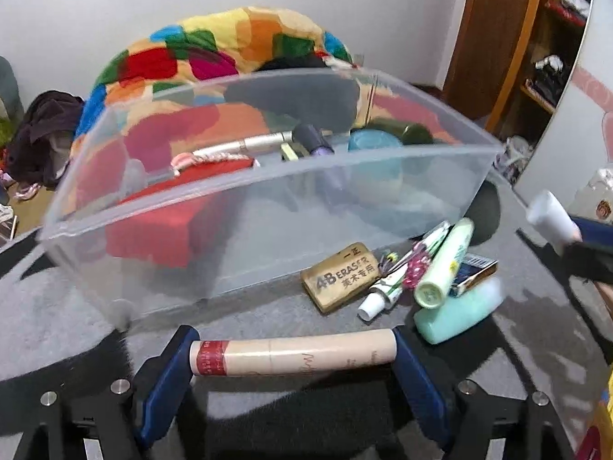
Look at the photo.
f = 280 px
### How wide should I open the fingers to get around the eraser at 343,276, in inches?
Around 1.0 in across.

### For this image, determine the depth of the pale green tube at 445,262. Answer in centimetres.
I'd say 12.7 cm.

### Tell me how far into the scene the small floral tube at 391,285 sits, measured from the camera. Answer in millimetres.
It's roughly 138 mm from the lens.

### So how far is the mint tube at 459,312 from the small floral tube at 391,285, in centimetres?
Best guess: 4.2 cm.

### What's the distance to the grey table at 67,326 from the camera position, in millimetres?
The grey table at 67,326 sits about 126 mm away.

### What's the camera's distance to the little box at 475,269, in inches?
I'd estimate 5.7 in.

